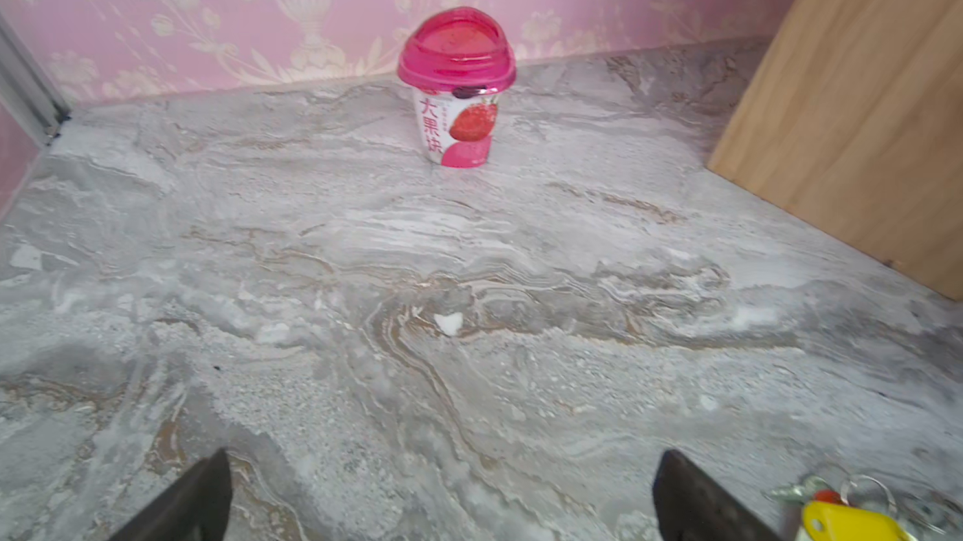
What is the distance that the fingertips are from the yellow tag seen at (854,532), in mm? approximately 275 millimeters
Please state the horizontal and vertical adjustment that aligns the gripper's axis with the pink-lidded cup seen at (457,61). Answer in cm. 1.7 centimeters right, 4.4 centimeters up
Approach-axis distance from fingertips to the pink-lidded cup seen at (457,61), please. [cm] approximately 29.5 centimeters
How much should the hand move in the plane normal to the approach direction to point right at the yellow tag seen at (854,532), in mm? 219 millimeters right, 149 millimeters down
